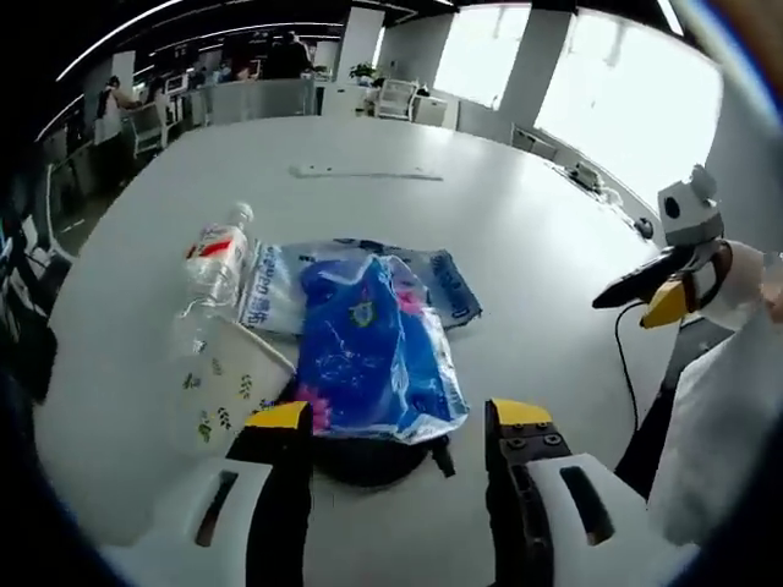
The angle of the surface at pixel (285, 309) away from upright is 82 degrees.
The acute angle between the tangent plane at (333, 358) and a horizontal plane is 18 degrees.
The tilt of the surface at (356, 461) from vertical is 69 degrees.
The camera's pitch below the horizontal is 47 degrees.
